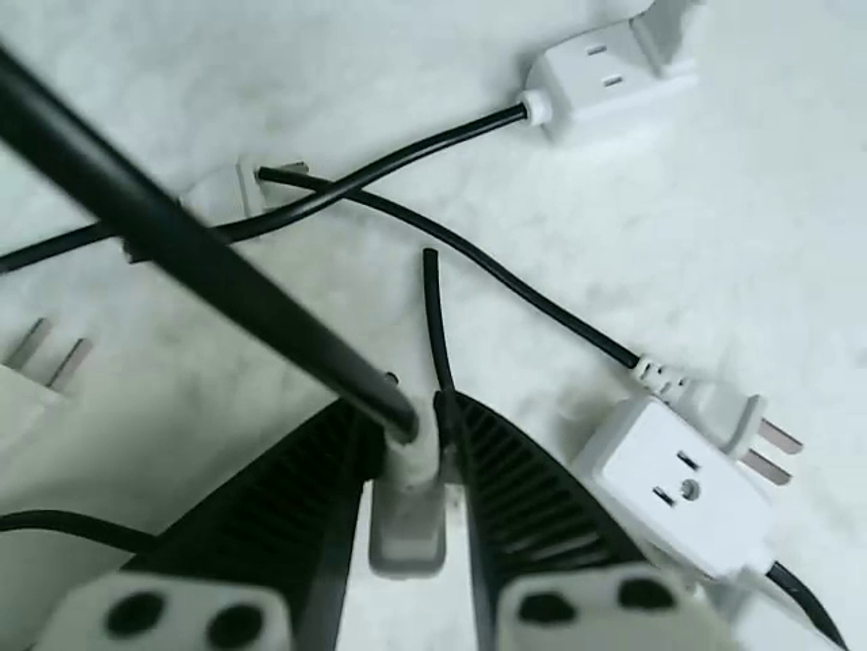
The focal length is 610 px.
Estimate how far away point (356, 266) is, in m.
0.186
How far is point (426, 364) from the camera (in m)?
0.182
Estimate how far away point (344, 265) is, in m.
0.185
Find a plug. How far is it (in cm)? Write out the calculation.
Position in the image: (672, 488)
Opposite edges: (647, 540), (721, 453)
Size in pixels = √((721 - 647)² + (540 - 453)²) = 114 px
True size ≈ 3.1 cm
Depth = focal length × true size / size in pixels = 610 × 3.1 / 114 = 16.6 cm
